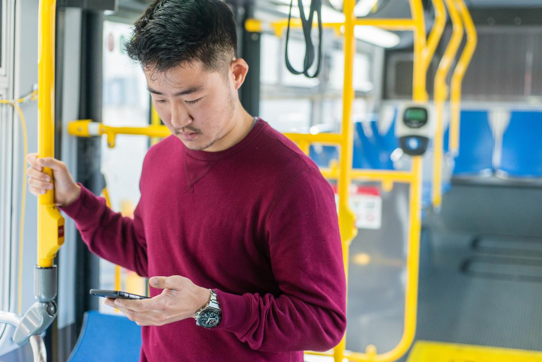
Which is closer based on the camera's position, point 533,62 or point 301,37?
point 301,37

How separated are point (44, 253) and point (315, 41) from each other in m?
3.35

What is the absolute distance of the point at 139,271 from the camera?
1771mm

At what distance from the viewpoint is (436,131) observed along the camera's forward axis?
468 centimetres

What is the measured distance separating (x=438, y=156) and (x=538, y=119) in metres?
3.85

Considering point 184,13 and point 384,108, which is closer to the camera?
point 184,13

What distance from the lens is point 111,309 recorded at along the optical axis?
234 centimetres

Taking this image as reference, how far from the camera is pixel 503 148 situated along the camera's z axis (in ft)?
25.7

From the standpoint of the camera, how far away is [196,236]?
1.42 meters

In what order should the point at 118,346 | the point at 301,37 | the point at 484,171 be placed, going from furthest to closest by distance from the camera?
the point at 484,171, the point at 301,37, the point at 118,346

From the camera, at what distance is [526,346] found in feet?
14.1

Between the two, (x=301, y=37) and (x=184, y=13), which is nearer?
(x=184, y=13)

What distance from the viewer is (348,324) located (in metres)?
4.48

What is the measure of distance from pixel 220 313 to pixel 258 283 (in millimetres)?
205

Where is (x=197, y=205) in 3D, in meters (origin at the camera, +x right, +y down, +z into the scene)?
(-0.18, 0.06, 1.43)

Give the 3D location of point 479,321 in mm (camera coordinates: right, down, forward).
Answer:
(1753, 1181, 4914)

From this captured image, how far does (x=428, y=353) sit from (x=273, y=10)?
2.64 metres

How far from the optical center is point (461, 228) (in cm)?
791

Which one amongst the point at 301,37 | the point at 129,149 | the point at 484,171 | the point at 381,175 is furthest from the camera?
the point at 484,171

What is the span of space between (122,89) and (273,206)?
1387mm

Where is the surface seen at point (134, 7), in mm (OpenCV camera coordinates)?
(-536, -682, 2299)

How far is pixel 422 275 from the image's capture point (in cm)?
627

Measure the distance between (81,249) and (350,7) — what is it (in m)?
1.28
